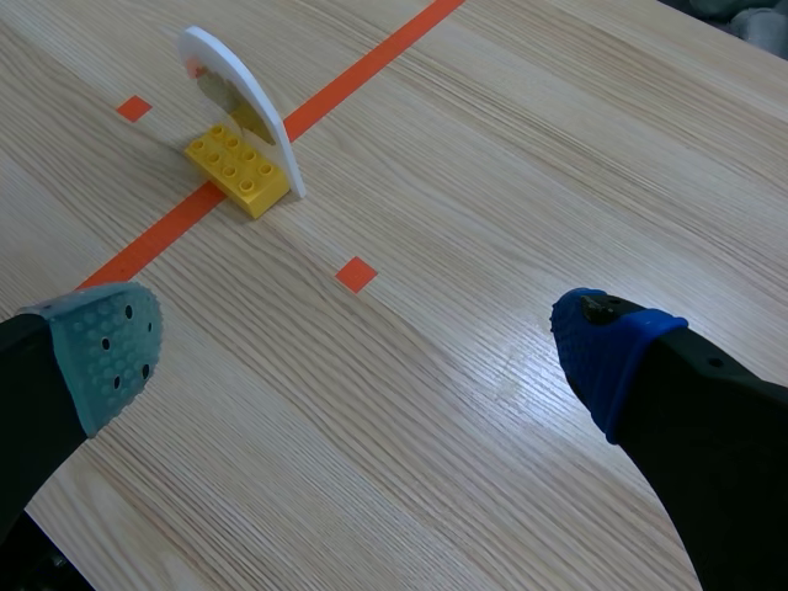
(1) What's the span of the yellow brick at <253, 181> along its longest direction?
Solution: 6.6 centimetres
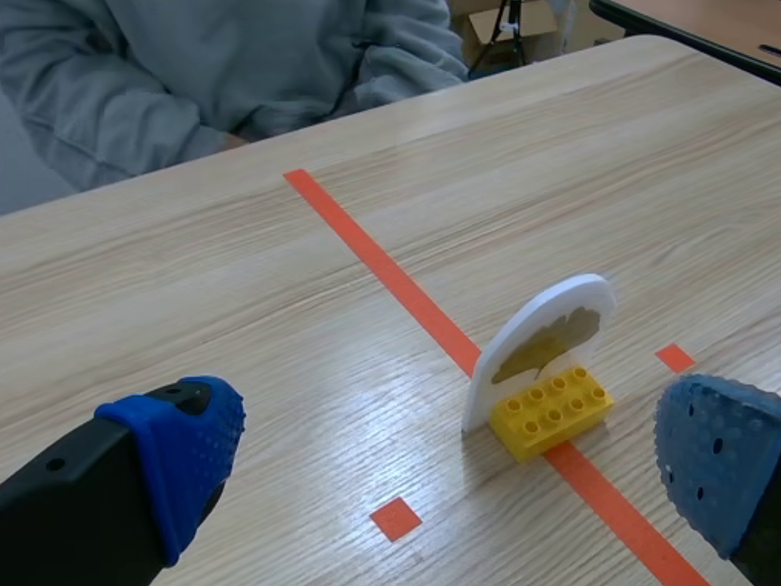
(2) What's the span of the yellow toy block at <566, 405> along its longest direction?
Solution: 6.5 centimetres
